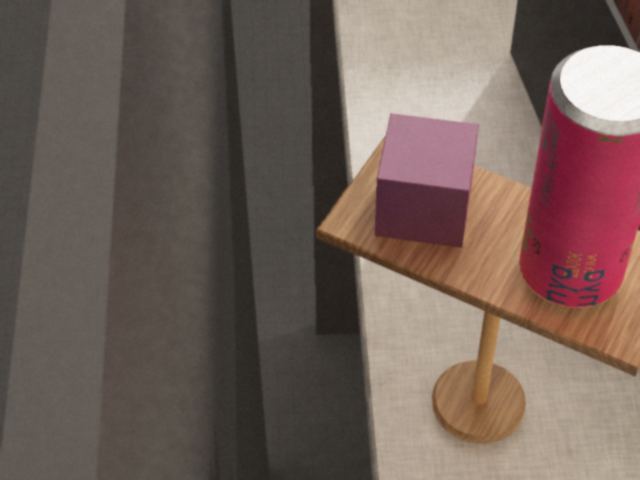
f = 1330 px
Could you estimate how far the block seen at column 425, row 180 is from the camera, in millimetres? The camera is separated from the block seen at column 425, row 180 by 655 millimeters.
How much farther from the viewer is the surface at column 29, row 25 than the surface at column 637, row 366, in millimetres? The difference in camera distance, the surface at column 29, row 25 minus the surface at column 637, row 366, is 1748 millimeters.
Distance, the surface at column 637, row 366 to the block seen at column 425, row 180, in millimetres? The Euclidean distance from the surface at column 637, row 366 to the block seen at column 425, row 180 measures 136 millimeters.
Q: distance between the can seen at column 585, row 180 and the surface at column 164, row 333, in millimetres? The direct distance between the can seen at column 585, row 180 and the surface at column 164, row 333 works out to 236 millimeters.
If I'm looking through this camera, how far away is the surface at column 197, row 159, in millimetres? The surface at column 197, row 159 lies at roughly 628 millimeters from the camera.
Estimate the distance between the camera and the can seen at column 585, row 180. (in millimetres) The camera sees the can seen at column 585, row 180 at a depth of 585 millimeters.
